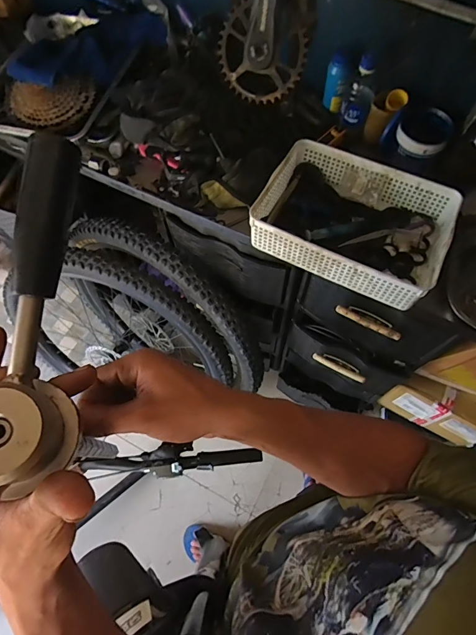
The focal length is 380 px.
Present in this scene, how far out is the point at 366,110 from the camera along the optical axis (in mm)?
788

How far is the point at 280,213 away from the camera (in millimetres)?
726

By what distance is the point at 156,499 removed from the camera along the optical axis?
1321mm

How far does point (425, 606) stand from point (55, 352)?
4.402 ft

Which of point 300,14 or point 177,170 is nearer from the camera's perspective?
point 300,14

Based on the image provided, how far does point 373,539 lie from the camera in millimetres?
303

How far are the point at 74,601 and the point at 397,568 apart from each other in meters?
0.218

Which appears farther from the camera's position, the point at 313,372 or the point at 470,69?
the point at 313,372

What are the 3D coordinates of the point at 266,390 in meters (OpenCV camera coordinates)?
(0.112, 0.282, 1.468)

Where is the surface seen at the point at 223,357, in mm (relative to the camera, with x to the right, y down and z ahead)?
(-40, 111, 1038)

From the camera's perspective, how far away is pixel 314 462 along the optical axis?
1.174ft

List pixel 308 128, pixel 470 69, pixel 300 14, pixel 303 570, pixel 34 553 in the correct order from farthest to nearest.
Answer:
pixel 308 128 → pixel 470 69 → pixel 300 14 → pixel 303 570 → pixel 34 553

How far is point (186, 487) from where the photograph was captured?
1346 millimetres

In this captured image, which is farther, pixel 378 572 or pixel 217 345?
pixel 217 345

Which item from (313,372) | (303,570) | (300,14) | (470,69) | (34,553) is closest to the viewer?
(34,553)

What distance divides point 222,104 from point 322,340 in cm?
58.6

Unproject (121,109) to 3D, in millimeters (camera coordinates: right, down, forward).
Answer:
(-245, -436, 802)

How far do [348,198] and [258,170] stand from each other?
192 mm

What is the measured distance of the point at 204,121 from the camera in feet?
2.659

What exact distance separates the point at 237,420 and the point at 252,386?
77.3 centimetres

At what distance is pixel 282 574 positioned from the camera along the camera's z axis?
1.148 feet

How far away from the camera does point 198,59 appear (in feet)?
2.717

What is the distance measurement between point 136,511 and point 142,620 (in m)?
0.973
